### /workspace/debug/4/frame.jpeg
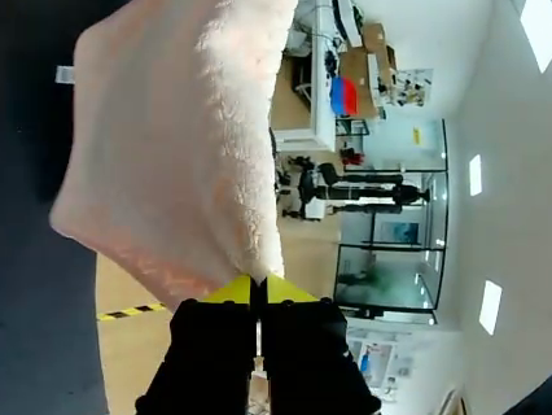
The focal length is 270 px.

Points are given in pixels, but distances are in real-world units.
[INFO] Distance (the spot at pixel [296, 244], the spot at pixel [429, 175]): 289 centimetres
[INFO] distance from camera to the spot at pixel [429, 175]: 426 centimetres
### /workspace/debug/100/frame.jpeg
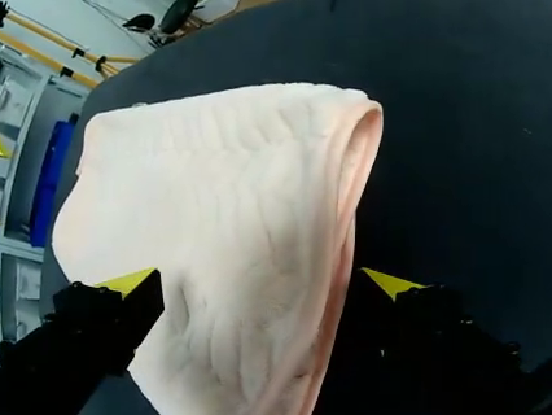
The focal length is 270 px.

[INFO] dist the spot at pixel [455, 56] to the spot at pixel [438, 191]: 7 centimetres
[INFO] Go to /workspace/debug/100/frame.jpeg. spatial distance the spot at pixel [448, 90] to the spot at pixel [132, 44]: 250 centimetres
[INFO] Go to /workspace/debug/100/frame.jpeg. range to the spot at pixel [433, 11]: 11 centimetres
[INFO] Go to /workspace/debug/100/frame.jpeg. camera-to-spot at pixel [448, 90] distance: 10 centimetres
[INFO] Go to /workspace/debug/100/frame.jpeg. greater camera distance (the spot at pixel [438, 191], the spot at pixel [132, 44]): the spot at pixel [132, 44]
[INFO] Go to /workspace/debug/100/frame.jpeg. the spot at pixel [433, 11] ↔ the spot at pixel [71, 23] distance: 245 centimetres
